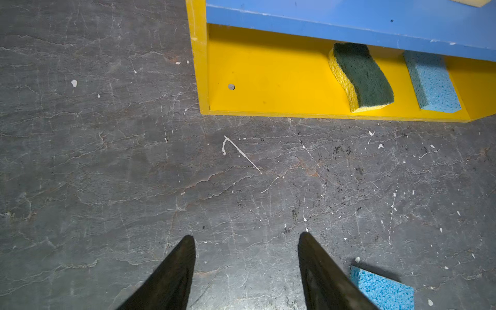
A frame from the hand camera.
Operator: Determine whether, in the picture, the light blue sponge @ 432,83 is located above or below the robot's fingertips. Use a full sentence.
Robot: In the picture, the light blue sponge @ 432,83 is above the robot's fingertips.
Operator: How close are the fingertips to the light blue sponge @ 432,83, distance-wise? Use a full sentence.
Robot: From the fingertips, the distance to the light blue sponge @ 432,83 comes to 17 in.
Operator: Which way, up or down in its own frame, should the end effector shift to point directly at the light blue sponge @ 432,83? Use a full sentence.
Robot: For pointing at the light blue sponge @ 432,83, the required vertical shift in the tool frame is up.
